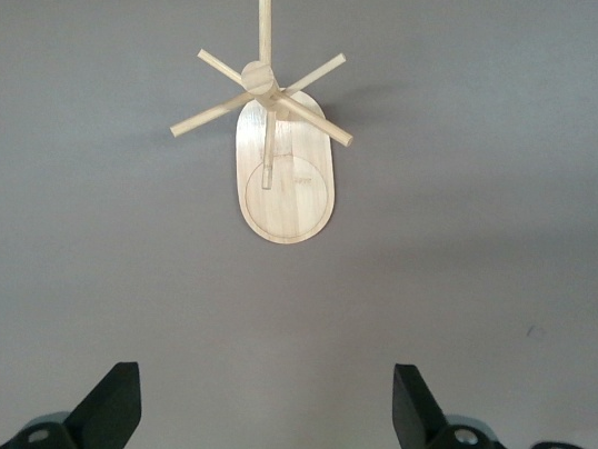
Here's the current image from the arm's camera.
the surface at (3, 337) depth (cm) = 67.2
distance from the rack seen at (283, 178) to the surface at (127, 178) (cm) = 23.1
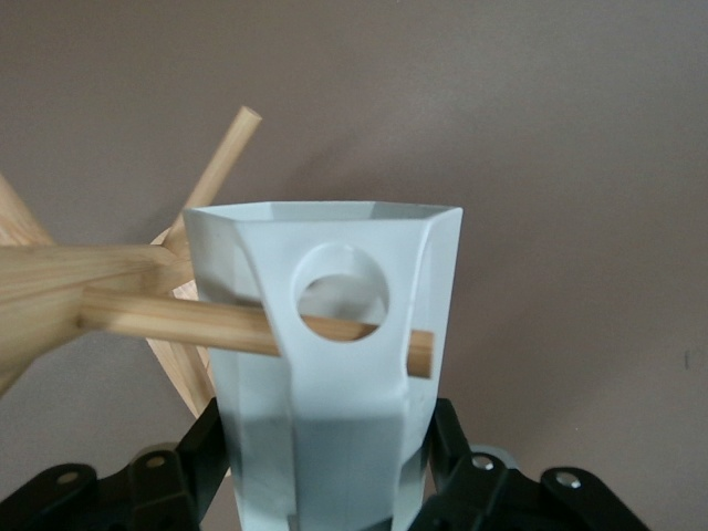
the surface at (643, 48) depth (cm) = 42.3
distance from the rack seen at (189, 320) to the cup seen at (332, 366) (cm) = 3.5
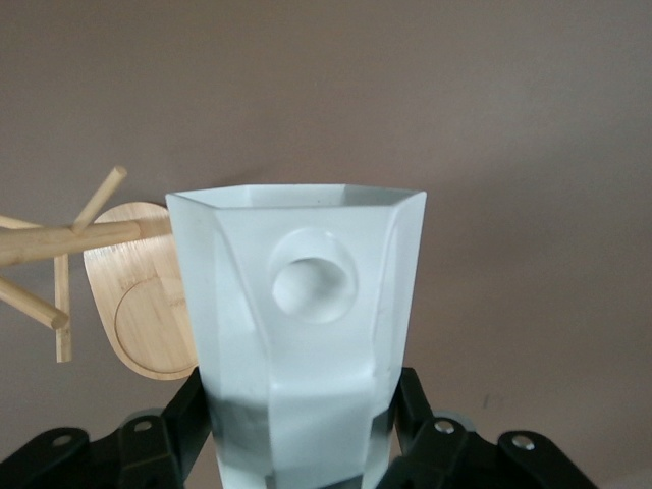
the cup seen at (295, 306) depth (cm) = 11.6
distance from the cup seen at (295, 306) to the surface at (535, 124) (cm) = 49.2
